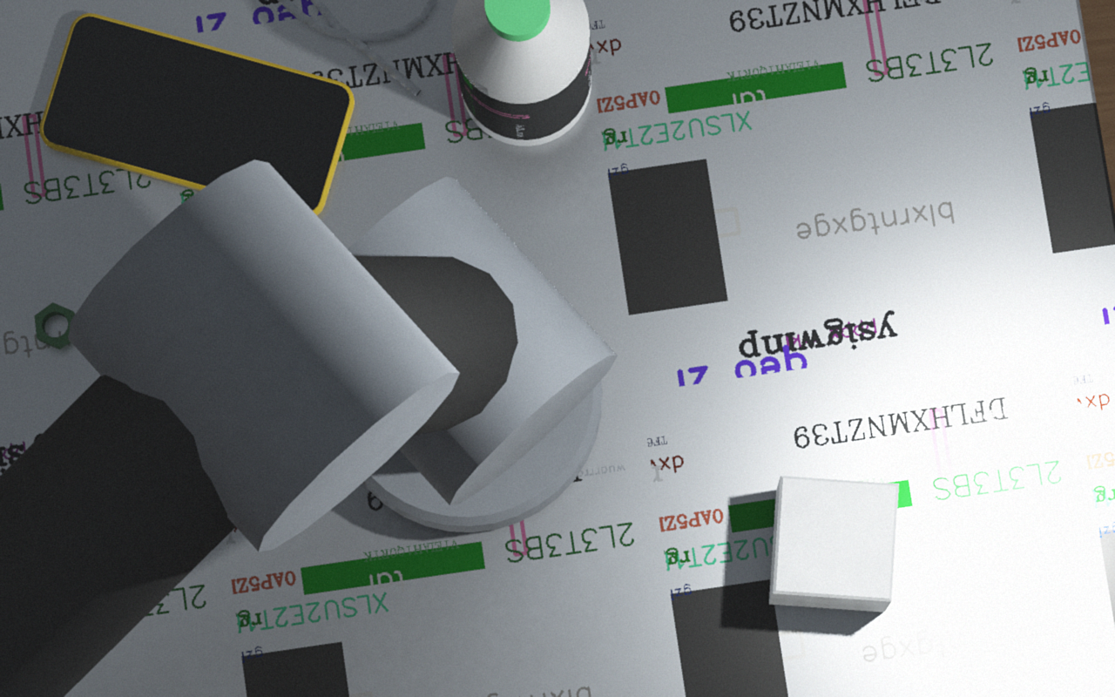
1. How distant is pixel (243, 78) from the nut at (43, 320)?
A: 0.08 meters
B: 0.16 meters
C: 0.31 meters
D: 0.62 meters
B: 0.16 meters
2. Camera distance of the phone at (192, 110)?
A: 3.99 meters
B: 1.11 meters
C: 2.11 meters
C: 2.11 meters
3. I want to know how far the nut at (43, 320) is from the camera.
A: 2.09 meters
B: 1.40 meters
A: 2.09 meters
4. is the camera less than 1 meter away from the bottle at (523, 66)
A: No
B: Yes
A: No
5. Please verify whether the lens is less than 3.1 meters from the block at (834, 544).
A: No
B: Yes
B: Yes
